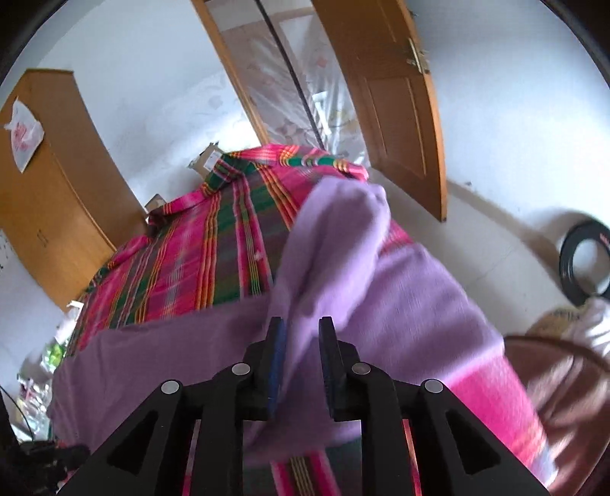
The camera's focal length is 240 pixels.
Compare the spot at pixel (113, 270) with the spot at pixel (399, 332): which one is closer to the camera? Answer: the spot at pixel (399, 332)
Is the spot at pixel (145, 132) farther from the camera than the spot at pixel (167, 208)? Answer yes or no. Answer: yes
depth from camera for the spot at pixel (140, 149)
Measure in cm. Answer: 115.3 cm
